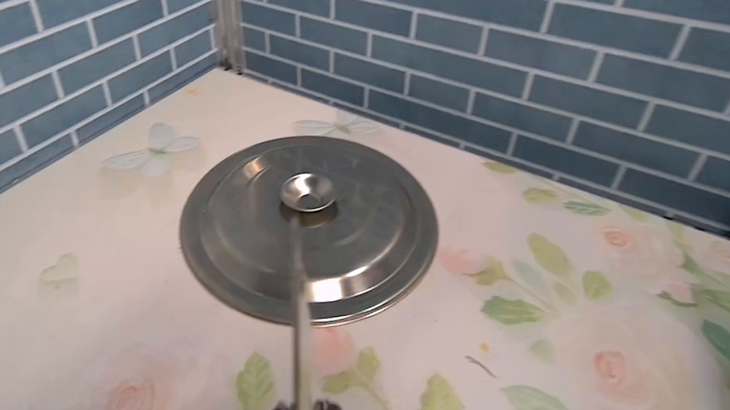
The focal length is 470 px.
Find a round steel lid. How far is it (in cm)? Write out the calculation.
Location: (370, 235)
Edge pixels: (180, 226), (437, 233)
Span in pixels = √((437 − 180)² + (233 − 226)²) = 257 px
True span ≈ 25.3 cm
Depth = focal length × true span / span in pixels = 470 × 25.3 / 257 = 46.3 cm
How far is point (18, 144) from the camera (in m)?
0.544
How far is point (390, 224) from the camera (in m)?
0.464
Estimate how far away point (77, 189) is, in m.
0.526
